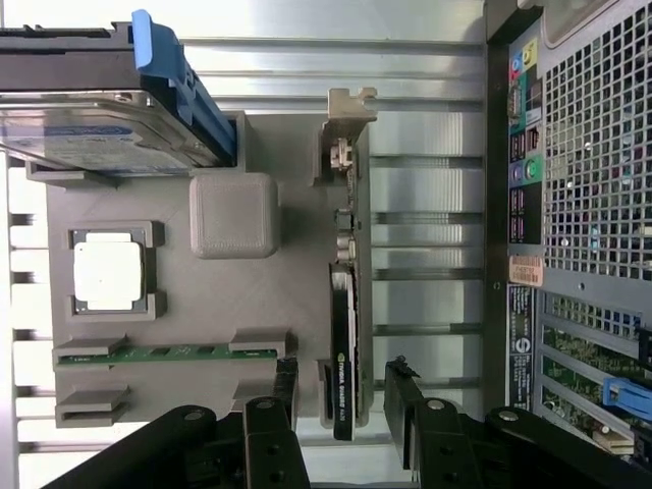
<question>How far from the camera would you say the open computer case seen at (591, 153) is?</question>
<answer>~190 mm</answer>
<question>How far from the camera would you say the grey holder seen at (235, 133) is?</question>
<answer>~234 mm</answer>
<question>How far from the camera would you say the gpu seen at (345, 317) is?</question>
<answer>~202 mm</answer>
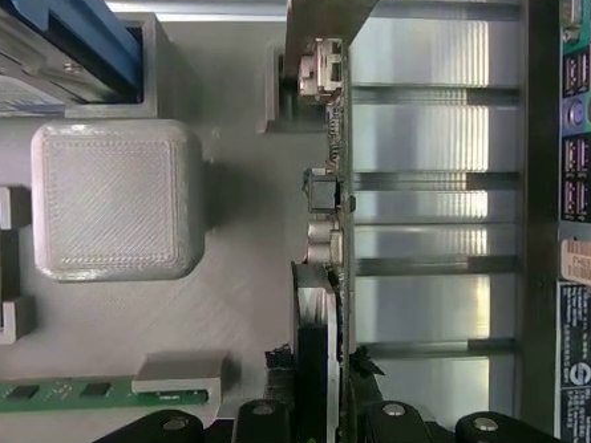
<question>How far from the camera would you say the gpu seen at (316, 337) is?</question>
<answer>~136 mm</answer>
<question>How far from the camera would you say the memory stick seen at (45, 391) is?</question>
<answer>~217 mm</answer>
<question>How far from the camera would you say the point at (44, 348) is?</question>
<answer>~230 mm</answer>
